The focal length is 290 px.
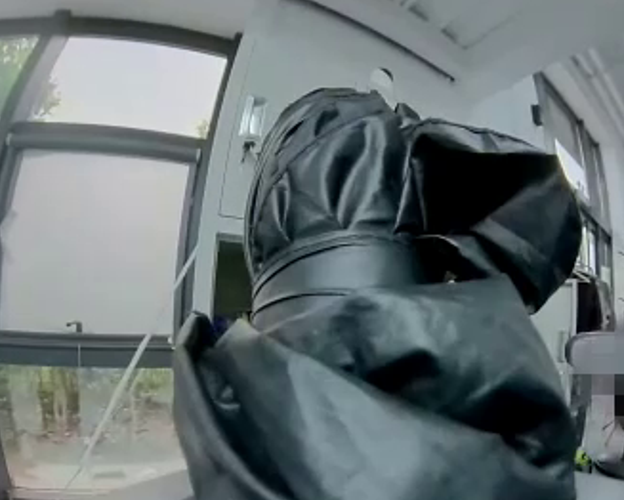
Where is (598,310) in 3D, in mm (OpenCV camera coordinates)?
(2243, 367, 1569)

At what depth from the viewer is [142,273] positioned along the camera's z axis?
3.775 ft

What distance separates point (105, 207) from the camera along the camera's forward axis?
44.66 inches

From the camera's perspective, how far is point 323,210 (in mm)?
93

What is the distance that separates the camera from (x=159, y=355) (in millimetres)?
1075

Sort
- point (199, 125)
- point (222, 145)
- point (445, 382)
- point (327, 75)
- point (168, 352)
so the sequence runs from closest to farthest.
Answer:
point (445, 382), point (222, 145), point (327, 75), point (168, 352), point (199, 125)

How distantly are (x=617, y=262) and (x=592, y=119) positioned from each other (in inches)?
102.42

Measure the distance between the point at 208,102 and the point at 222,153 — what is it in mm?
1032

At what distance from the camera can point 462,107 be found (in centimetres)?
160.9

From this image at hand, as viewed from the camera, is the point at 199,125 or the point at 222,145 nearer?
the point at 222,145

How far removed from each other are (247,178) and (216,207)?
83 mm

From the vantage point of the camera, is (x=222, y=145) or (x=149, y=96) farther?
(x=149, y=96)

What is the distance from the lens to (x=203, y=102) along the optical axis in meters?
1.370

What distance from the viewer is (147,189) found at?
1.210 meters

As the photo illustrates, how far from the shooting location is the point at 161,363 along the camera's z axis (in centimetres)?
107.2

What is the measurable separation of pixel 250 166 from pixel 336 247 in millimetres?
543

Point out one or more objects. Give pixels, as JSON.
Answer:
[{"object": "umbrella", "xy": [380, 399]}]

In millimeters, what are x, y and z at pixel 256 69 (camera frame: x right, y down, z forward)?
(-131, -401, 623)
